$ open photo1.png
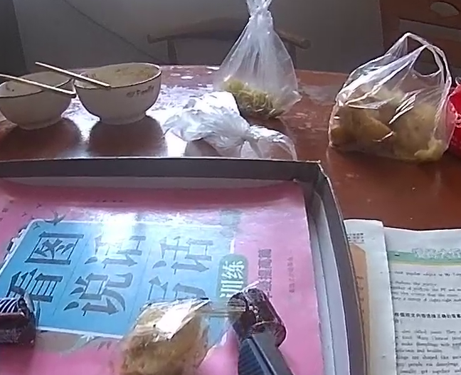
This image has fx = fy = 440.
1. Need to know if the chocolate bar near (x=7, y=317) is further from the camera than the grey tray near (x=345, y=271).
Nope
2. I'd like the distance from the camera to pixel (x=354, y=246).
That's 0.329 meters.
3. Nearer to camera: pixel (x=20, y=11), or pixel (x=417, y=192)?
Pixel (x=417, y=192) is nearer the lens.
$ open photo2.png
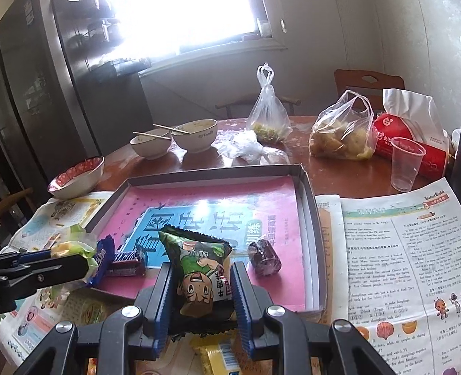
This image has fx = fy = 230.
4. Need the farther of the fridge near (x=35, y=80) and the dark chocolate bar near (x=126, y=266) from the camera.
The fridge is the farther one.
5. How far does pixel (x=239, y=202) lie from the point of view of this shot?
0.313 meters or so.
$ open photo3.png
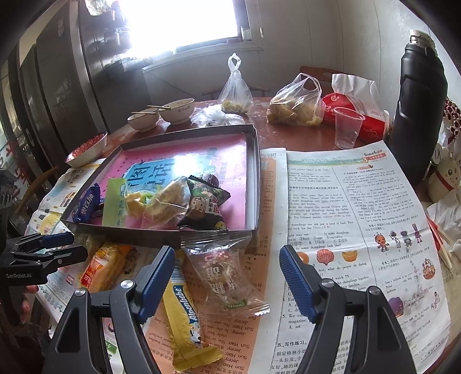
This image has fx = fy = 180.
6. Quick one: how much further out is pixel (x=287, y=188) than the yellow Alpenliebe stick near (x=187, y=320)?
0.113 meters.
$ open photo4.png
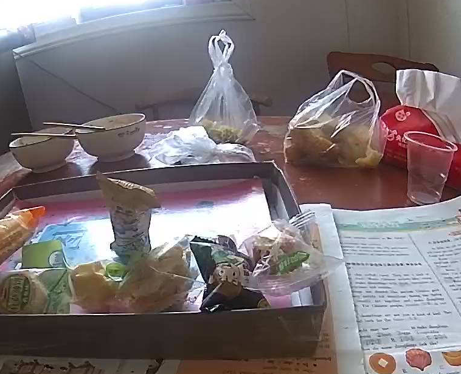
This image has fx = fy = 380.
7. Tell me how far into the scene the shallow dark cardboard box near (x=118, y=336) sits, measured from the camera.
It's about 0.193 meters away.
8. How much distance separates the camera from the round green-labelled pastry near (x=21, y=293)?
Roughly 0.202 meters from the viewpoint.
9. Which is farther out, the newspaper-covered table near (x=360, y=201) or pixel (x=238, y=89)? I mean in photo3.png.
Pixel (x=238, y=89), it's more distant.
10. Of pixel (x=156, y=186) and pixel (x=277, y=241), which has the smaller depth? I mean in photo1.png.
The closer one is pixel (x=277, y=241).
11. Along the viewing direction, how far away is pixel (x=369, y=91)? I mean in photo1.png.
The camera is 0.462 meters from pixel (x=369, y=91).
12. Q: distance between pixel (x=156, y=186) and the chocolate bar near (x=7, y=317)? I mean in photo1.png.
Looks like 0.184 meters.
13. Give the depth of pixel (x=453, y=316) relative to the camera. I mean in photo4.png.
It's 0.235 meters away.
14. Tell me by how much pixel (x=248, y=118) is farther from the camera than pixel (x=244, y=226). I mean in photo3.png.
Pixel (x=248, y=118) is 0.258 meters farther back.
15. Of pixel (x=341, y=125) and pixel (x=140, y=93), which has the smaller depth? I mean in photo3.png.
Going with pixel (x=341, y=125).
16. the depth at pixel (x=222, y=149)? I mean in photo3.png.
The camera is 0.293 meters from pixel (x=222, y=149).
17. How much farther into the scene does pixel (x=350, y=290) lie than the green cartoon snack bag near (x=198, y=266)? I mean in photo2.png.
Close to 0.080 meters.
